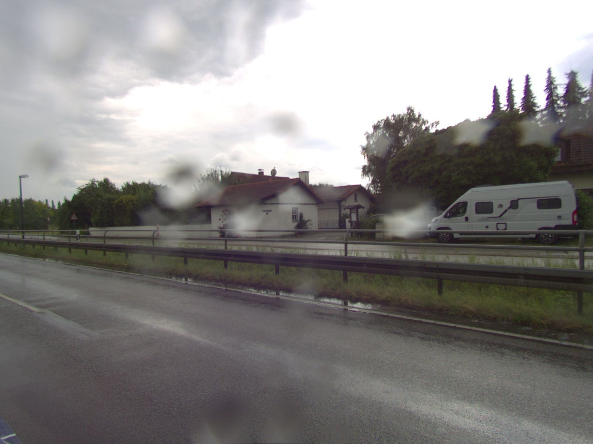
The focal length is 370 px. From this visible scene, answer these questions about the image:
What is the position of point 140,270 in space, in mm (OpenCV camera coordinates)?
(-5186, 1556, 11934)

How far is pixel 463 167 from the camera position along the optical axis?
20218mm

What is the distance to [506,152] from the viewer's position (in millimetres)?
19762

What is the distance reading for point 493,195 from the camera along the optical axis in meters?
17.3

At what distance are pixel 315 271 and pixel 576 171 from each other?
80.2ft

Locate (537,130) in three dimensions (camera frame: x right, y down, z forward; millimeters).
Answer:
(12926, -4819, 20827)

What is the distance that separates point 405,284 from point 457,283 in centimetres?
100

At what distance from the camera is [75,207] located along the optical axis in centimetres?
4702

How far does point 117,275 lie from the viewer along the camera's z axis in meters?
11.1

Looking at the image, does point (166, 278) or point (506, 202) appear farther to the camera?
point (506, 202)

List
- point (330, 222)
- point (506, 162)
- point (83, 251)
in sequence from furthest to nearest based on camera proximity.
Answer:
point (330, 222) → point (506, 162) → point (83, 251)

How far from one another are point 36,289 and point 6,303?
1.69m

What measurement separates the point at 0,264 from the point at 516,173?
24.7m

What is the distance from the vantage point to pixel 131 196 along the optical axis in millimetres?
42344

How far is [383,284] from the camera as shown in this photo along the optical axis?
8.38 meters

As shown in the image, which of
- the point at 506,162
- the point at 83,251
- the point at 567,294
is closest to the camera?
the point at 567,294

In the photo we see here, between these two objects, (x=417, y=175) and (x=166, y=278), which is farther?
(x=417, y=175)

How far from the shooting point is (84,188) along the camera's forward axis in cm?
4875

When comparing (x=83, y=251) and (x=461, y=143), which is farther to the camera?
(x=461, y=143)

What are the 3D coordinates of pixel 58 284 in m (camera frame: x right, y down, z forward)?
(-6.26, 1.60, 9.31)

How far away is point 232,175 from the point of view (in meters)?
43.9

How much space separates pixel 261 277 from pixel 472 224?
12.4m

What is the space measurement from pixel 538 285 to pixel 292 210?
1023 inches
